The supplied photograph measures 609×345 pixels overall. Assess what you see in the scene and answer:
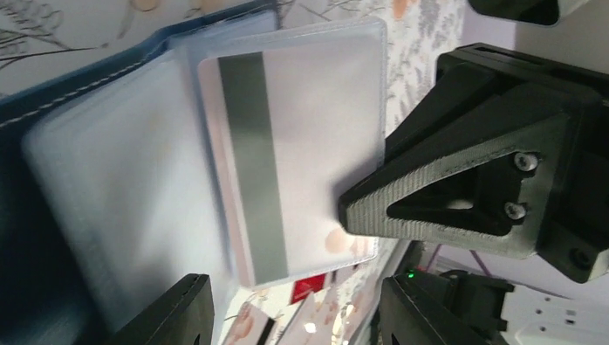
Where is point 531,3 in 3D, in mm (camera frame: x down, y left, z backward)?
(-56, -76, -126)

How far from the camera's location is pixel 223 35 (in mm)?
149

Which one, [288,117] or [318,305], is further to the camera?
[318,305]

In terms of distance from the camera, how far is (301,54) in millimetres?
106

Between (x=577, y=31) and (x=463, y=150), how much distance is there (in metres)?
0.06

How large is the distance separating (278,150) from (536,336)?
1.435ft

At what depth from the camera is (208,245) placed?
6.39 inches

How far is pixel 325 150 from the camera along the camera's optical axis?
0.12 meters

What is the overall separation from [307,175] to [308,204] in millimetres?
11

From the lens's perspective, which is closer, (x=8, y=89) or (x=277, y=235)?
(x=8, y=89)

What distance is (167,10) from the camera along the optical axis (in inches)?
4.88

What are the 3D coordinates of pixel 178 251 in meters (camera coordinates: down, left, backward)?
(0.031, 0.049, -0.146)

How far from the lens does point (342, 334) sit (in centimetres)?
39.1

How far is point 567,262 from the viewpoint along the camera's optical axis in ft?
0.46

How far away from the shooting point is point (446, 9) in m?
0.46

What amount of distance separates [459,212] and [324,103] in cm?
7.7

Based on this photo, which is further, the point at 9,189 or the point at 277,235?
the point at 277,235

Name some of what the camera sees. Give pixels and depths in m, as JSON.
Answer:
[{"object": "whitish credit card", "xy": [304, 124], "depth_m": 0.117}]
